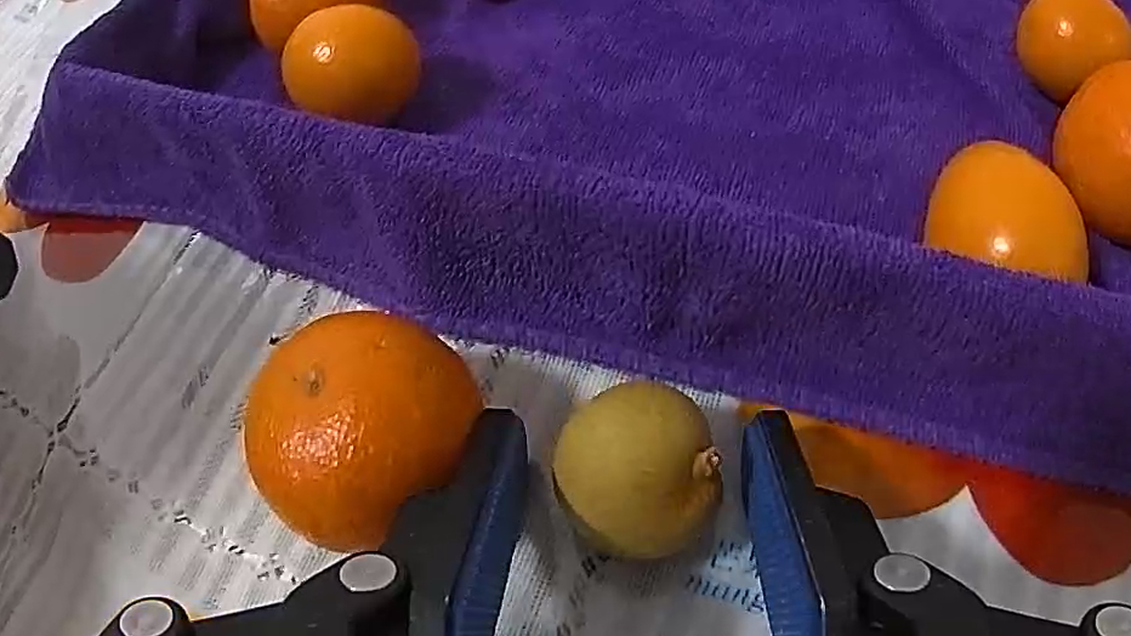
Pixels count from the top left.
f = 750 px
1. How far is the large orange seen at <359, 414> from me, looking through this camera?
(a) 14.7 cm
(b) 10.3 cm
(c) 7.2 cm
b
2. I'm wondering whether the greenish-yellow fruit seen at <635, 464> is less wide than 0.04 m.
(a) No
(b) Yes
b
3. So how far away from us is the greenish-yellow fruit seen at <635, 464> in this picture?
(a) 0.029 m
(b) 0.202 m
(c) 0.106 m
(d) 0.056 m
c
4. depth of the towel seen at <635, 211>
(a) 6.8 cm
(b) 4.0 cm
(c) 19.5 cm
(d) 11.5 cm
d
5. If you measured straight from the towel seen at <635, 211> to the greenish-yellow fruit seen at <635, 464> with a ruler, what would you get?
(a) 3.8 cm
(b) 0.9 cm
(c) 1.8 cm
a
